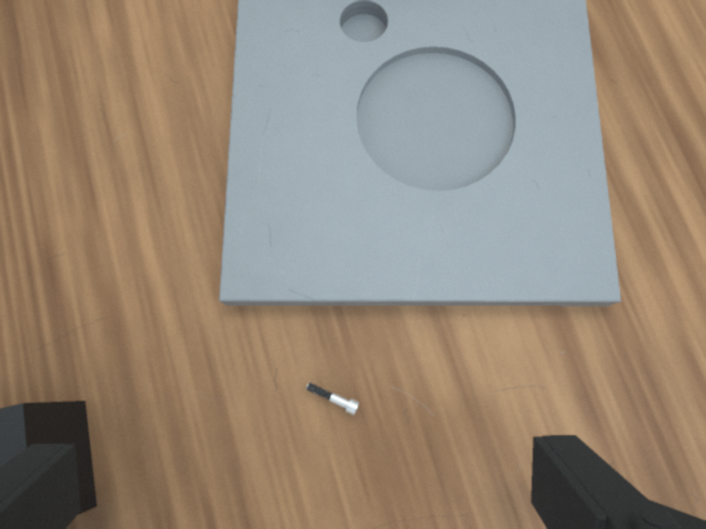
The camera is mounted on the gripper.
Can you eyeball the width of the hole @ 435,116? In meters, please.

0.05

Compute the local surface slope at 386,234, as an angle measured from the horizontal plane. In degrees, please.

0

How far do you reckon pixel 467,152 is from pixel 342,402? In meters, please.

0.09

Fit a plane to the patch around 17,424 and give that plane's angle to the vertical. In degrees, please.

90

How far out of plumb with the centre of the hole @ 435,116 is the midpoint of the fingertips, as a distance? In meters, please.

0.12

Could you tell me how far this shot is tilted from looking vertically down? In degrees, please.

13

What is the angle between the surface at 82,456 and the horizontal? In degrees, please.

90

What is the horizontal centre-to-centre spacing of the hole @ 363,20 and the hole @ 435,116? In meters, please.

0.04

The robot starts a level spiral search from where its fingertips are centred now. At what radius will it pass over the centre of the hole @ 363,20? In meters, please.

0.15

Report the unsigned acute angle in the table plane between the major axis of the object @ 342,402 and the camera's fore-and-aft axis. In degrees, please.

63

